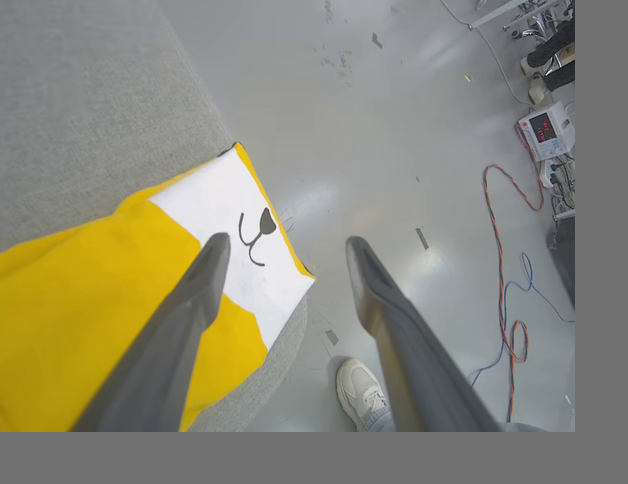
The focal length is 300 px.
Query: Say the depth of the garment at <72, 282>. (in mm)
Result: 152 millimetres
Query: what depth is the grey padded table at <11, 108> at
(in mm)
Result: 150 millimetres
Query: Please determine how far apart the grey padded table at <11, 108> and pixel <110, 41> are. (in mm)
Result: 81 millimetres
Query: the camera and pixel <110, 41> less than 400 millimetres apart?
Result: yes
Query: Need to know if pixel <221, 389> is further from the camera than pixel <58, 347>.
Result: yes
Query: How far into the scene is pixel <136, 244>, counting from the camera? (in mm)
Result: 175 millimetres
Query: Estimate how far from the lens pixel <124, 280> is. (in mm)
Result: 167 millimetres
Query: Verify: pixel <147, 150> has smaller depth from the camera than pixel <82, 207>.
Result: no
